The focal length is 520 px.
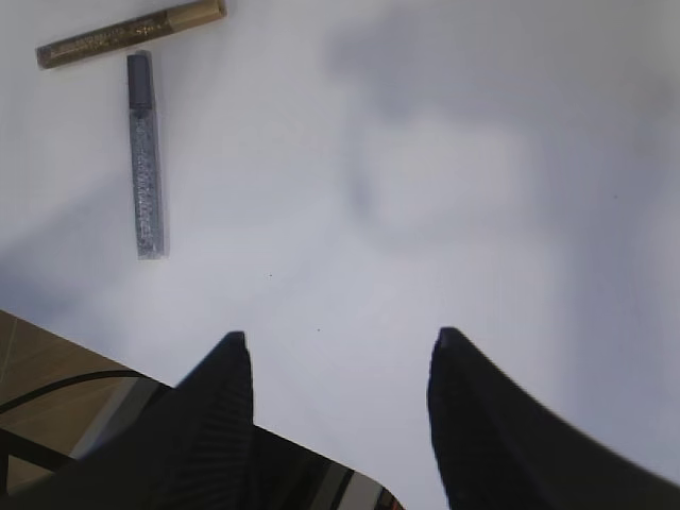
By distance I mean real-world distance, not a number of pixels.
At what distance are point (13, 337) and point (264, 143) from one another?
4.198 ft

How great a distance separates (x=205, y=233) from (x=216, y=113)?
79 millimetres

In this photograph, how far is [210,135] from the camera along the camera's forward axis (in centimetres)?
33.8

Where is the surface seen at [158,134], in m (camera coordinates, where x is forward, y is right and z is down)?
(0.345, -0.121, -0.066)

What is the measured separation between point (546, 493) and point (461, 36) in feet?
0.929

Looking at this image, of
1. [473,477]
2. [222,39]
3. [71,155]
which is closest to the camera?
[473,477]

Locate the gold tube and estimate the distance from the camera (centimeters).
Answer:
(129, 34), 32.9 centimeters

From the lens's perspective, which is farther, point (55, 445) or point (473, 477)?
point (55, 445)

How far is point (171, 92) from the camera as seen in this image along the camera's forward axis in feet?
1.113

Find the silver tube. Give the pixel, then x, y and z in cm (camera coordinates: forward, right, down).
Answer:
[147,169], at (34.0, -12.7, -4.3)

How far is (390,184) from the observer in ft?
1.052

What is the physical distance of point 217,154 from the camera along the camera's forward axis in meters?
0.339

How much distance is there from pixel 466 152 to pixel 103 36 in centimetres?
23.8

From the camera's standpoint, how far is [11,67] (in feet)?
1.177

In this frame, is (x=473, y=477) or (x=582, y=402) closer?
(x=473, y=477)

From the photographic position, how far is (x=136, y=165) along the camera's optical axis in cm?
33.9

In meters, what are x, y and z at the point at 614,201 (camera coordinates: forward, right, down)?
(0.298, 0.154, -0.019)

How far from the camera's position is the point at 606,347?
309 millimetres

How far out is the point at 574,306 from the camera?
31.0 centimetres
